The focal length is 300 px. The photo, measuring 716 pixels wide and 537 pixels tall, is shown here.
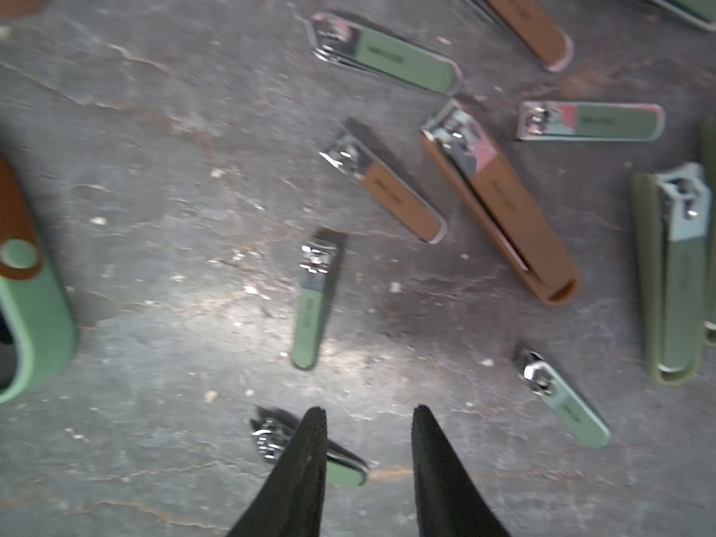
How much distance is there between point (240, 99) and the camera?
125mm

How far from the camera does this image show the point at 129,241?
0.454 feet

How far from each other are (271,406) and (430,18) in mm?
171

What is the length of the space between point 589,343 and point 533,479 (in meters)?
0.07

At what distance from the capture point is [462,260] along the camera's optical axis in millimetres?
129

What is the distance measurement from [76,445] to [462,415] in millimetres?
193

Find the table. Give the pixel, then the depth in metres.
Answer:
(134, 325), 0.146 metres

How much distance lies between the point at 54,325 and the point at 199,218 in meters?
0.08

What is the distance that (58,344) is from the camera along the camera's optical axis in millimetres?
142

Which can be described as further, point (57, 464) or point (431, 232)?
point (57, 464)

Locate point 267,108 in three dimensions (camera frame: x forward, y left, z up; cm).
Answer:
(12.5, 3.7, 6.2)

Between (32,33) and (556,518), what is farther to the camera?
(556,518)

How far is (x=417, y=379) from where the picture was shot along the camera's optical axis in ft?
0.46

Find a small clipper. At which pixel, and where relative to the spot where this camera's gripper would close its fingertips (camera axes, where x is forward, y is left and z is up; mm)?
(347, 475), offset (55, 10, -47)

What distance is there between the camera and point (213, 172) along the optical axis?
13.1 centimetres

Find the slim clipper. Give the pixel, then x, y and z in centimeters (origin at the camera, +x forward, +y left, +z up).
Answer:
(316, 303), at (13.7, 1.8, -1.4)

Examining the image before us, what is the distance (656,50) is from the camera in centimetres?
11.0

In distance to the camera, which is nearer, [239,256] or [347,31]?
[347,31]

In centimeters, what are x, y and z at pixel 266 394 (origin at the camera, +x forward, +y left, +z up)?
(14.7, 4.3, -5.5)

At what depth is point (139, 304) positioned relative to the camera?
0.471ft
